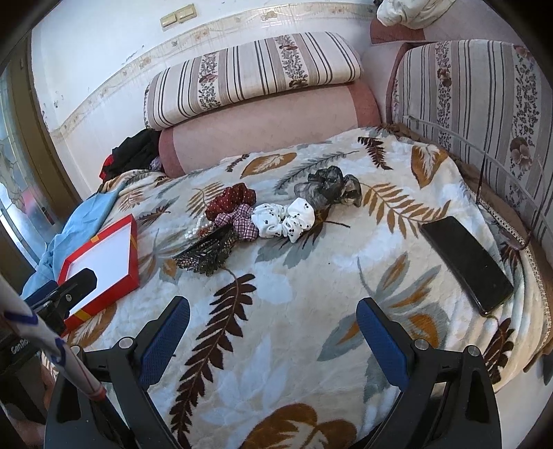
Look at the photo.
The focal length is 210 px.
<question>So how much further back is the spot at 406,166 than the spot at 335,267, then? Use a full sentence.</question>
<answer>From the viewpoint, the spot at 406,166 is farther than the spot at 335,267 by approximately 13.1 cm.</answer>
<question>Depth of the spot at 270,280 from the viewer? Use a full sentence.</question>
<answer>In this image, the depth of the spot at 270,280 is roughly 25.6 cm.</answer>
<question>Which of the spot at 377,156 and the spot at 219,129 is the camera farther from? Use a full sentence.</question>
<answer>Of the spot at 377,156 and the spot at 219,129, the camera is farther from the spot at 219,129.</answer>
<question>Camera-to-spot at 380,157 range? Use a full sentence.</question>
<answer>The camera is separated from the spot at 380,157 by 42.3 cm.</answer>
<question>Find the depth of the spot at 403,91. Use a full sentence.</question>
<answer>From the lens, the spot at 403,91 is about 43.6 cm away.</answer>
<question>Judging from the image, how far is the spot at 270,280 from the spot at 406,166? Use a full sentence.</question>
<answer>The distance separating the spot at 270,280 and the spot at 406,166 is roughly 37.9 cm.</answer>
